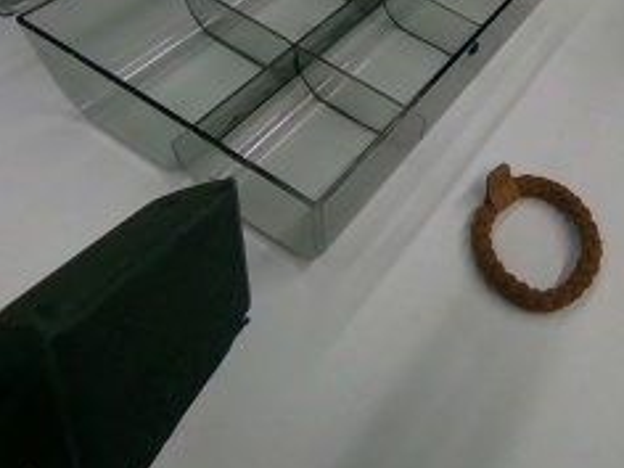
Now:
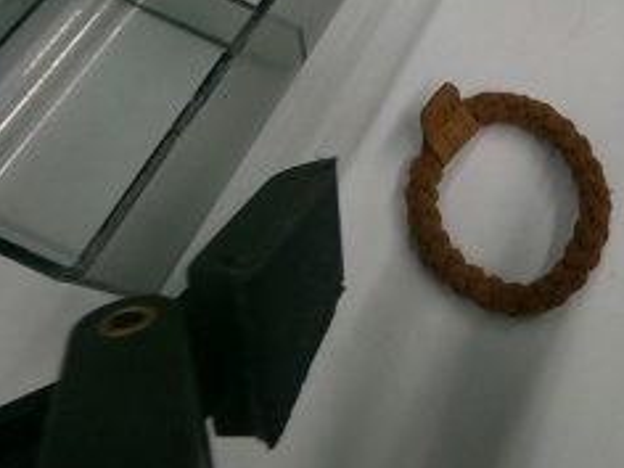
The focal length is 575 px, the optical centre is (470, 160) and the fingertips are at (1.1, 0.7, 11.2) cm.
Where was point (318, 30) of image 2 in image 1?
[429, 127]
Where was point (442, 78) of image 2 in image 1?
[501, 160]
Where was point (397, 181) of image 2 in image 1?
[466, 220]
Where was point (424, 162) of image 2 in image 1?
[485, 209]
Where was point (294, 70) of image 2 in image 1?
[409, 150]
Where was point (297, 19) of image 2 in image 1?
[426, 116]
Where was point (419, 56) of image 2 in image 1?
[485, 152]
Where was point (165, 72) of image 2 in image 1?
[334, 142]
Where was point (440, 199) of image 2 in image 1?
[492, 232]
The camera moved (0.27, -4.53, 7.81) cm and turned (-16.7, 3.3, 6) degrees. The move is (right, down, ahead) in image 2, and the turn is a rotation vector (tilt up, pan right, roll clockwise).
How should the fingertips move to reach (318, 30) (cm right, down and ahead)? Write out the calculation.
Same point in image 1: (429, 127)
Lens distortion: small
Corrected for the turn = (429, 127) rotated by (16.7, -3.3, -6) degrees = (379, -43)
Disparity in y = -43 − 30 = -73 px
Pixels from centre = -43 − 160 = -203 px
Depth = (focal length × move down − pixels from centre × move ahead) ÷ disparity = (575 × (-4.53) − (-203) × 7.81) ÷ (-73) = (-2604.75 − (-1585.43)) ÷ (-73) = -1019.32 ÷ (-73) = 14.0 cm
Right of the camera = (x − centre x) × depth ÷ focal length = (318 − 470) × 14.0 ÷ 575 = -3.7 cm
Down from the camera = (y − centre y) × depth ÷ focal length = (30 − 160) × 14.0 ÷ 575 = -3.2 cm
From the fingertips = (right, down, depth) − fingertips = (-3.7, -3.2, 14.0) − (1.1, 0.7, 11.2) = (-4.8, -3.9, 2.8) cm
Between the fingers? no
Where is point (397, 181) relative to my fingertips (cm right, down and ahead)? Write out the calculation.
Same point in image 1: (466, 220)
Lens distortion: small
Corrected for the turn = (466, 220) rotated by (16.7, -3.3, -6) degrees = (430, 53)
Disparity in y = 53 − 181 = -128 px
Pixels from centre = 53 − 160 = -107 px
Depth = (focal length × move down − pixels from centre × move ahead) ÷ disparity = (575 × (-4.53) − (-107) × 7.81) ÷ (-128) = (-2604.75 − (-835.67)) ÷ (-128) = -1769.08 ÷ (-128) = 13.8 cm
Right of the camera = (x − centre x) × depth ÷ focal length = (397 − 470) × 13.8 ÷ 575 = -1.8 cm
Down from the camera = (y − centre y) × depth ÷ focal length = (181 − 160) × 13.8 ÷ 575 = 0.5 cm
From the fingertips = (right, down, depth) − fingertips = (-1.8, 0.5, 13.8) − (1.1, 0.7, 11.2) = (-2.9, -0.2, 2.6) cm
Between the fingers? no
